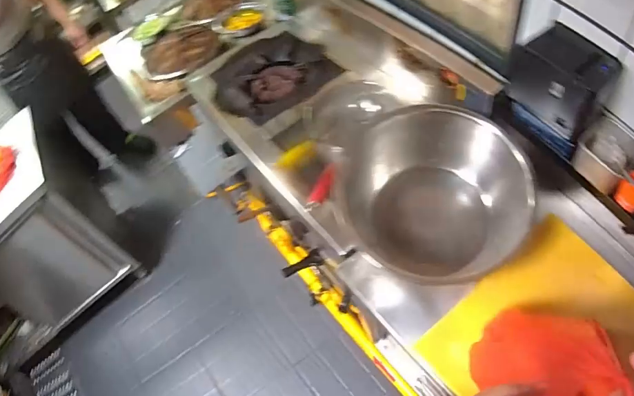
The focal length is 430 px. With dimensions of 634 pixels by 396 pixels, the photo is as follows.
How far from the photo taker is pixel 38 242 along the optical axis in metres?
1.17

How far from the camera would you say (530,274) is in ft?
2.31

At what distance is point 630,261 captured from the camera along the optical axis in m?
0.68

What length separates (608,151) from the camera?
615 mm

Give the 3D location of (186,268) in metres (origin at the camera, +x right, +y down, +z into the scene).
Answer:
(-0.522, 0.280, 1.630)

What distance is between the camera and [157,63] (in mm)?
1276

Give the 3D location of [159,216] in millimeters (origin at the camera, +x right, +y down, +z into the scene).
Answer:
(-710, 83, 1814)

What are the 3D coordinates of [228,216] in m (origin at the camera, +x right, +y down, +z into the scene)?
(-0.350, 0.072, 1.665)

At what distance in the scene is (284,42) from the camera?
1195 millimetres

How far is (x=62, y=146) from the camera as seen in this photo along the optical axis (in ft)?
5.79

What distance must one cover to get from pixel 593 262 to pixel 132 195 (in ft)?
6.95

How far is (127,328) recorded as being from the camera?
1553mm

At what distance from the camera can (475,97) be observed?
2.649 feet

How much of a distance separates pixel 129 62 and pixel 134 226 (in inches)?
28.77

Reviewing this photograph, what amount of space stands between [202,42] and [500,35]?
0.93 meters
